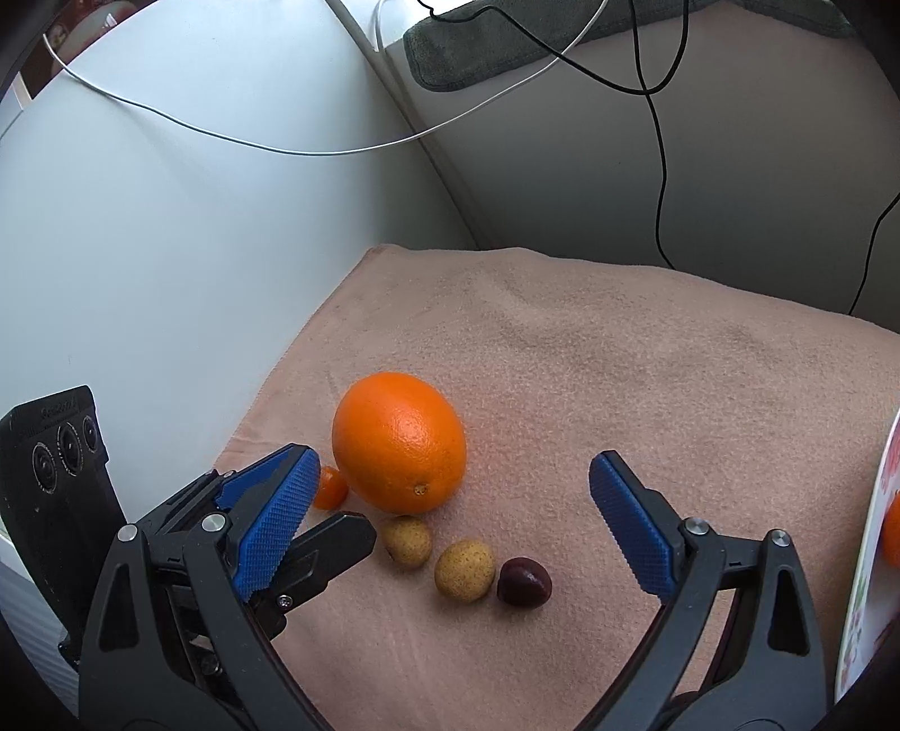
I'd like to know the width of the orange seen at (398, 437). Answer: 2.4 inches
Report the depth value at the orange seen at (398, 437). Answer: 5.4 inches
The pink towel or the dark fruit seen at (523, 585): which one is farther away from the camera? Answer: the pink towel
